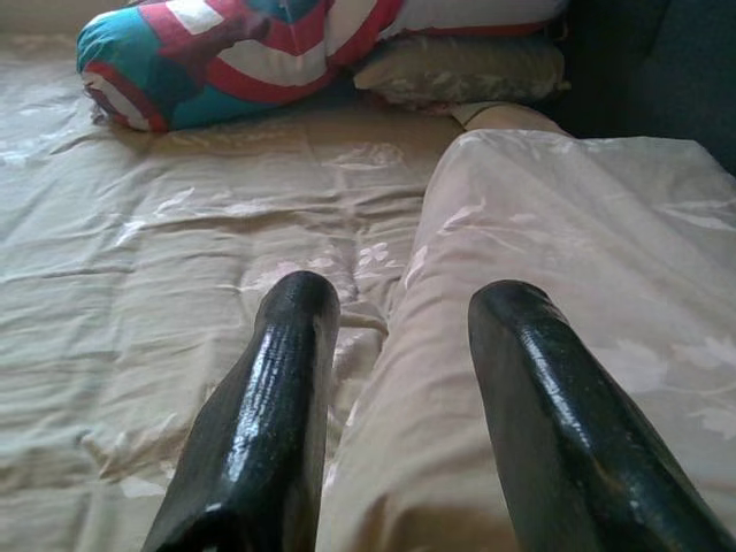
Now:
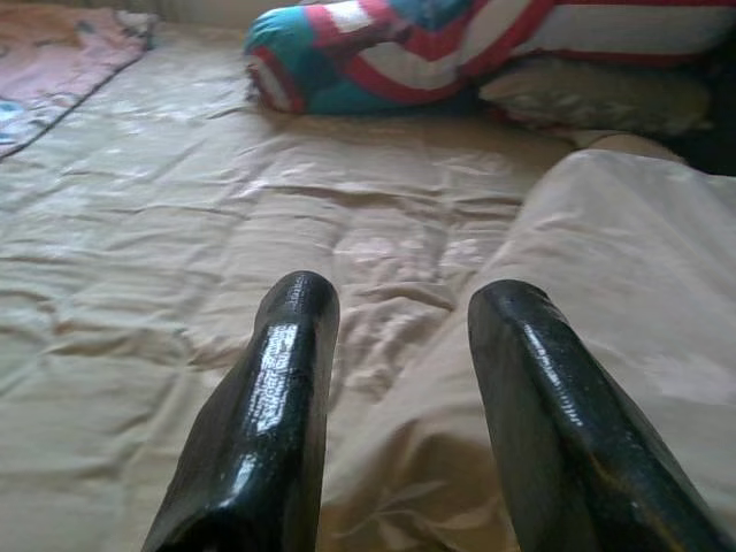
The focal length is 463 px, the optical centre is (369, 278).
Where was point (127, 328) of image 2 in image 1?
[7, 454]
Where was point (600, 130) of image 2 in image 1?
[476, 103]
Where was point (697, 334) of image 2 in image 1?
[620, 317]
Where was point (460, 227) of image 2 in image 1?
[366, 231]
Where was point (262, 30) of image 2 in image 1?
[94, 41]
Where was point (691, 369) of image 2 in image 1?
[626, 358]
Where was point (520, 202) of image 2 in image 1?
[420, 194]
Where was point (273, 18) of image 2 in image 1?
[103, 26]
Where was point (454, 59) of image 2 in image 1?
[322, 50]
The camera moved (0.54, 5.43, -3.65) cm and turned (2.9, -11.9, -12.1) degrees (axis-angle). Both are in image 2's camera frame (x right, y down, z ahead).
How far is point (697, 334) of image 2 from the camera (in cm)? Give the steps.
In image 1: (620, 317)
Lens distortion: small
With the camera's turn undone = (620, 317) rotated by (-2.9, 11.9, 12.1) degrees = (745, 420)
Shift in y = 420 - 334 = 86 px
Pixels from centre = 420 - 278 = 142 px
Depth = (focal length × move down - pixels from centre × move ahead) / shift = (463 × 5.43 - 142 × (-3.65)) / 86 = (2514.09 - (-518.3)) / 86 = 3032.39 / 86 = 35.3 cm
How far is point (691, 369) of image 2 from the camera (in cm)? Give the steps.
In image 1: (626, 358)
Lens distortion: small
With the camera's turn undone = (626, 358) rotated by (-2.9, 11.9, 12.1) degrees = (744, 469)
Shift in y = 469 - 369 = 100 px
Pixels from centre = 469 - 278 = 191 px
Depth = (focal length × move down - pixels from centre × move ahead) / shift = (463 × 5.43 - 191 × (-3.65)) / 100 = (2514.09 - (-697.15)) / 100 = 3211.24 / 100 = 32.1 cm
